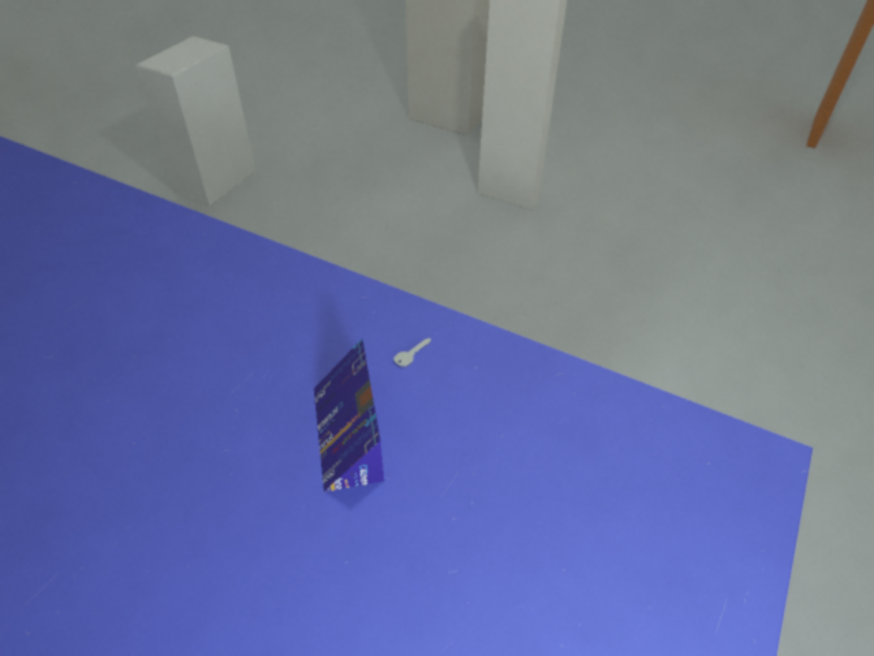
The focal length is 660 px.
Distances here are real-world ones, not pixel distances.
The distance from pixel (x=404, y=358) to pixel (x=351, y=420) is 120 mm.
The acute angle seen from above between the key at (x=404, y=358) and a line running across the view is 46 degrees.
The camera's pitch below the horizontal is 46 degrees.
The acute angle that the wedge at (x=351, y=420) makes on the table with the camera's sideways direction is 78 degrees.
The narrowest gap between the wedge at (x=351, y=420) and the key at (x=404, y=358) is 37 mm.
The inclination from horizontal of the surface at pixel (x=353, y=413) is 50 degrees.
